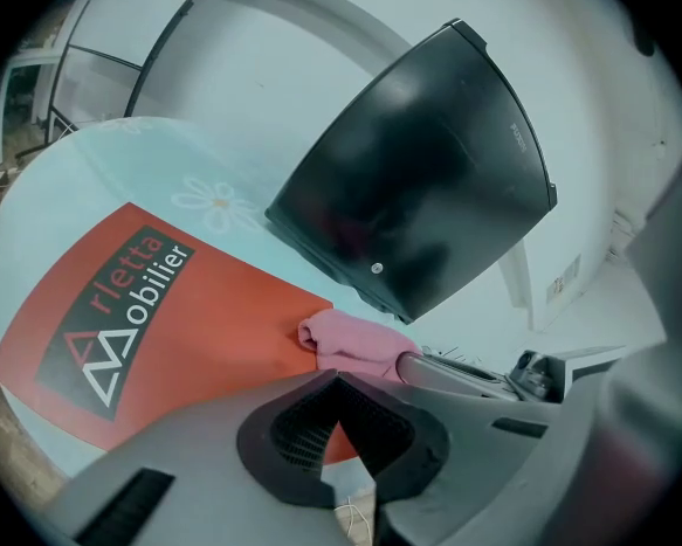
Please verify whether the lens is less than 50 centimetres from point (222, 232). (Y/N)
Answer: Y
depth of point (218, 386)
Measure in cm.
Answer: Depth: 8.1 centimetres.
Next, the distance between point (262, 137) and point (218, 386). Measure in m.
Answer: Close to 0.926 metres.
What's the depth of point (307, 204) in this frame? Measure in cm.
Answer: Roughly 25.5 centimetres.
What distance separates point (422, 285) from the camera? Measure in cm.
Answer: I'd estimate 33.7 centimetres.
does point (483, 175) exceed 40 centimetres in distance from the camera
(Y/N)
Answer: N
